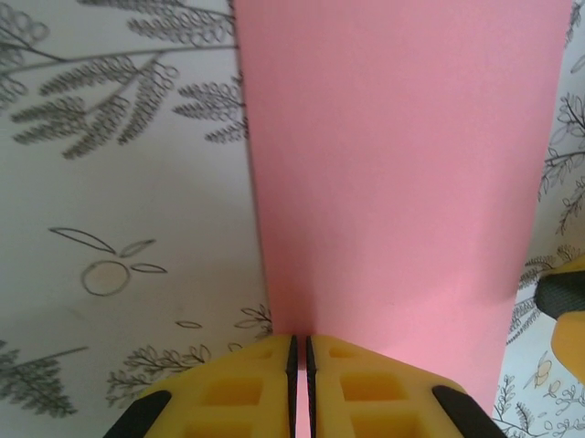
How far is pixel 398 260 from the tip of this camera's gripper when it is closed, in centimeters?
3.8

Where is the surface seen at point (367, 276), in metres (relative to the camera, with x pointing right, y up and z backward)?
(0.021, -0.016, -0.101)

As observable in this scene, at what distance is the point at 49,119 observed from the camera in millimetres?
61

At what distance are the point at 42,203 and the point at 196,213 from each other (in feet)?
0.09

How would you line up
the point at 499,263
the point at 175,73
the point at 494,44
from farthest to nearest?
the point at 499,263 > the point at 494,44 > the point at 175,73

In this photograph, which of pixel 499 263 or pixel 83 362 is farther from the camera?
pixel 499 263

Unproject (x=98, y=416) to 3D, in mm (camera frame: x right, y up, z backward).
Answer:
(-45, -45, -80)

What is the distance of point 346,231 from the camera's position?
0.09 metres

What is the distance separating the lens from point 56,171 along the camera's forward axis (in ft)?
0.21

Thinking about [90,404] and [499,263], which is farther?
[499,263]

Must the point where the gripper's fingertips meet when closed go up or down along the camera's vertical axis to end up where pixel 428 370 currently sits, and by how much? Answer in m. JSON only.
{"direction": "down", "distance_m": 0.019}

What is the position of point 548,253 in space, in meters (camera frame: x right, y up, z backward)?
(0.098, -0.013, -0.137)

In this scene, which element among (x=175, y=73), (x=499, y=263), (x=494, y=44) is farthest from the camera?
(x=499, y=263)

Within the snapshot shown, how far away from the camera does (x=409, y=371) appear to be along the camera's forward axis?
0.228ft

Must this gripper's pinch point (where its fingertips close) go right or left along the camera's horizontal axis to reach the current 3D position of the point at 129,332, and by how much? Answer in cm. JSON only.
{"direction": "left", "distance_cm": 3.8}

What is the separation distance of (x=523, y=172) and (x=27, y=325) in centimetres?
14.1

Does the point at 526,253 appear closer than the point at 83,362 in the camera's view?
No

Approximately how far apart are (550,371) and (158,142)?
195 millimetres

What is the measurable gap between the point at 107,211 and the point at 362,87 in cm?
6.2

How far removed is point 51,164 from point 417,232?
9.0cm

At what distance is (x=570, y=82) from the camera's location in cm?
11.4

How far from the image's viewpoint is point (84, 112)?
6.3cm

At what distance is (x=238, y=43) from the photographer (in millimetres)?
70

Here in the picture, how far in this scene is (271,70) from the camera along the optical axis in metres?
0.07

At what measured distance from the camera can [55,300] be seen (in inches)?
2.75

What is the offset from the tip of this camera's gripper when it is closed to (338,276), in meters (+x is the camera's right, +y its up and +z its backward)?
(0.010, 0.019, -0.004)

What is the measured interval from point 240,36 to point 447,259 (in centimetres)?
8.8
